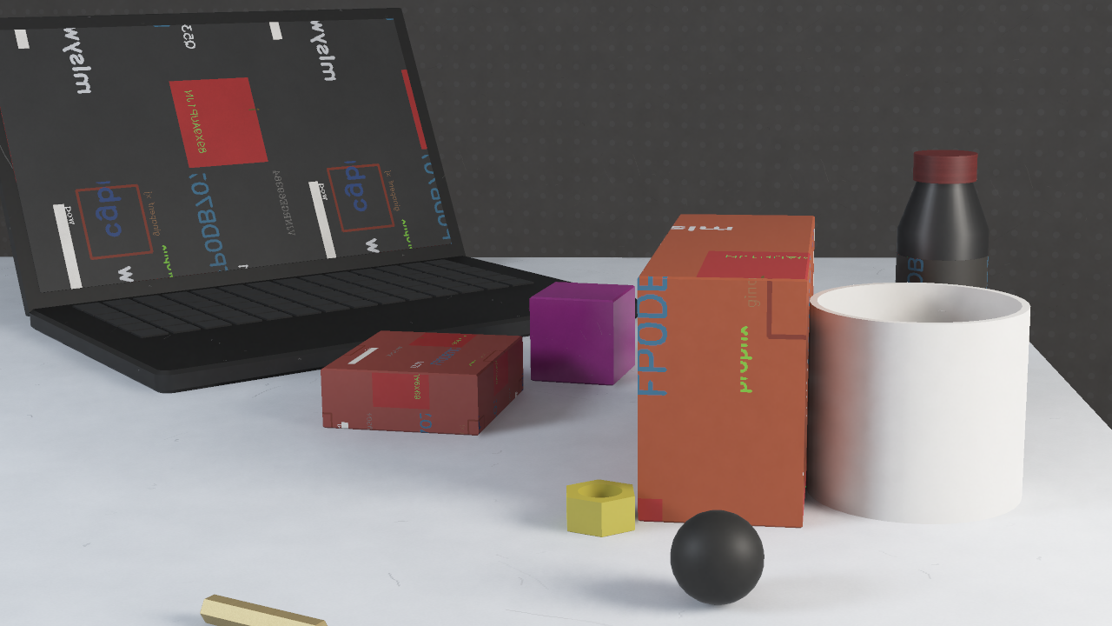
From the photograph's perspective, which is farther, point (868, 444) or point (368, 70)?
point (368, 70)

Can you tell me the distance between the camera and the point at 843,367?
0.639 meters

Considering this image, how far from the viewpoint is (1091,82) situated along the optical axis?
287.5cm

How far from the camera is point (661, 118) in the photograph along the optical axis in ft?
10.346

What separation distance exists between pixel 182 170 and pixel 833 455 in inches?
22.72

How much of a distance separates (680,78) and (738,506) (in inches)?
100.37

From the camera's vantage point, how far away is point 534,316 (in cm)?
85.7

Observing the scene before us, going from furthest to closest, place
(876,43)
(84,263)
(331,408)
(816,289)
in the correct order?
(876,43), (816,289), (84,263), (331,408)

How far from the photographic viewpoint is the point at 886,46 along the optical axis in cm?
298.3

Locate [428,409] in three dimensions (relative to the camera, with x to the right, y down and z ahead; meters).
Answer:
(-0.058, 0.044, 0.766)

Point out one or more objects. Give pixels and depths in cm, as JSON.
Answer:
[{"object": "laptop", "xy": [233, 193], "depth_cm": 109.8}, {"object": "block", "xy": [582, 333], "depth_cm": 85.1}]

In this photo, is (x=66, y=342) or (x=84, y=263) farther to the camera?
(x=84, y=263)

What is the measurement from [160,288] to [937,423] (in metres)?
0.583

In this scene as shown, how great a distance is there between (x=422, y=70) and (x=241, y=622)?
9.298ft

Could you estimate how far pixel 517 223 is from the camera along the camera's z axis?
3297mm

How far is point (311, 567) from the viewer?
0.597 metres

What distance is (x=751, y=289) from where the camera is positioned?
0.616 m

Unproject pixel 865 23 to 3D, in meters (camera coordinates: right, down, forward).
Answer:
(0.555, -0.519, 2.988)
